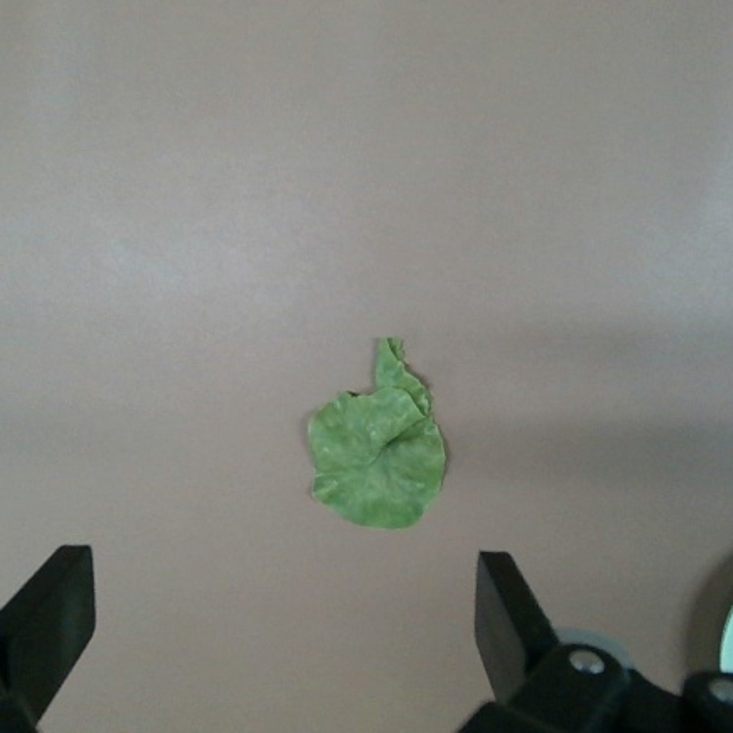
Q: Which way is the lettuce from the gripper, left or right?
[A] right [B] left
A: A
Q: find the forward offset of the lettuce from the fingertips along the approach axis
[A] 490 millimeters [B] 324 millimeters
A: B
